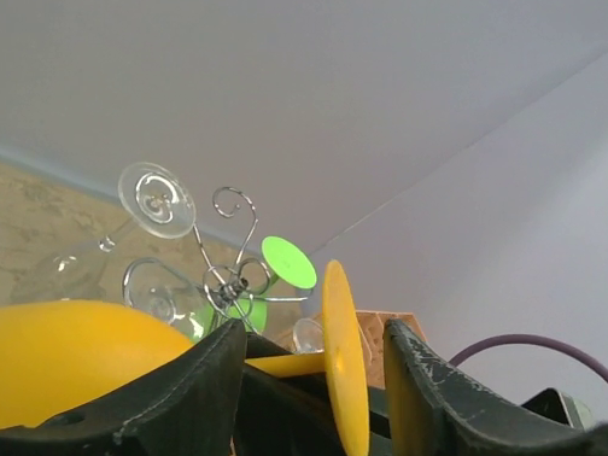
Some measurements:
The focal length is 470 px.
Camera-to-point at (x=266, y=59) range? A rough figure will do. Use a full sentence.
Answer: Seen from the camera, the point at (x=266, y=59) lies at a depth of 0.74 metres.
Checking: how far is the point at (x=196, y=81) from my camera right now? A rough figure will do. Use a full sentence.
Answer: The point at (x=196, y=81) appears at a camera distance of 0.74 metres.
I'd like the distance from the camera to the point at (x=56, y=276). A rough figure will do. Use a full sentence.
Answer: The z-distance from the camera to the point at (x=56, y=276) is 0.69 metres.
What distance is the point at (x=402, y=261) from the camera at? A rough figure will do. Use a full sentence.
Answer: The depth at the point at (x=402, y=261) is 1.06 metres.
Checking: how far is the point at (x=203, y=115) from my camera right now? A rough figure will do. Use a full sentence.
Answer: In this image, the depth of the point at (x=203, y=115) is roughly 0.80 metres.
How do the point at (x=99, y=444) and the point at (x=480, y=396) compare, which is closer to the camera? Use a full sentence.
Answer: From the camera's viewpoint, the closer of the point at (x=99, y=444) and the point at (x=480, y=396) is the point at (x=99, y=444).
